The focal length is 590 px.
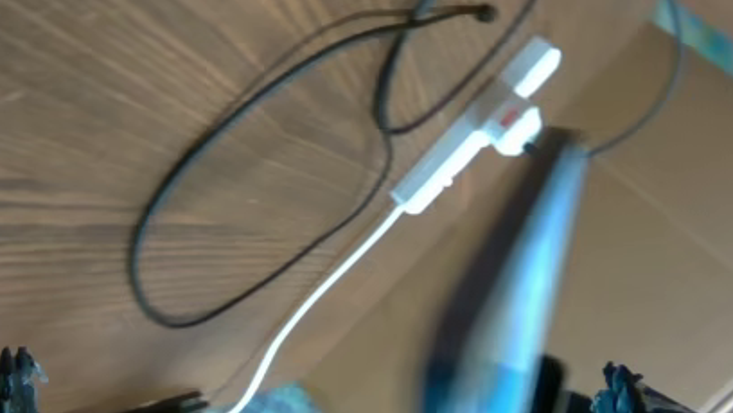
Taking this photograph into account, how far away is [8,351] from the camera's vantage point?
289mm

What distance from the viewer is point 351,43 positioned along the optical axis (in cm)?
32.3

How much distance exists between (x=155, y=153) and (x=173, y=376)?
1.008 ft

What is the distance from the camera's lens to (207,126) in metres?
0.28

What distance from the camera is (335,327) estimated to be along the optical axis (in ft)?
2.89

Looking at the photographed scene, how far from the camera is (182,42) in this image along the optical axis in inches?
8.98

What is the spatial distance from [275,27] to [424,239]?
65.1cm

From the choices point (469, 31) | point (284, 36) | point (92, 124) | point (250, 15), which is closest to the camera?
point (92, 124)

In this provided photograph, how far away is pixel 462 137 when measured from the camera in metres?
0.56

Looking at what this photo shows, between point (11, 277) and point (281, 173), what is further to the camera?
point (281, 173)

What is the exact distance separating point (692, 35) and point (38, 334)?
96.9cm

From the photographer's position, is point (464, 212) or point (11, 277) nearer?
point (11, 277)

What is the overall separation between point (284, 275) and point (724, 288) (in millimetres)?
677

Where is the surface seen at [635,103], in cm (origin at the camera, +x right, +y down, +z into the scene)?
(41.4, -16.1, 93.2)

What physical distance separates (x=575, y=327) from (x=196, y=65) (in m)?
0.80

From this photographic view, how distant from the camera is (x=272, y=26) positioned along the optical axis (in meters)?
0.26

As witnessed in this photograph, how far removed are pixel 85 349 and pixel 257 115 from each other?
0.19 m

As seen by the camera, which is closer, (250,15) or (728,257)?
(250,15)

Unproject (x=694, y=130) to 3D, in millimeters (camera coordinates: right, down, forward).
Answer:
(491, -116, 910)

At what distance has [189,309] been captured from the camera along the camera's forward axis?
430mm

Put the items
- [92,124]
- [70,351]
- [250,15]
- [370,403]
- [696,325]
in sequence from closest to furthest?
[92,124] < [250,15] < [70,351] < [696,325] < [370,403]

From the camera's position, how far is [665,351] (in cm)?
87.5

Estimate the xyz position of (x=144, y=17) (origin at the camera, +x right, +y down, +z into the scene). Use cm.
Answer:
(-8.1, -6.9, 20.5)
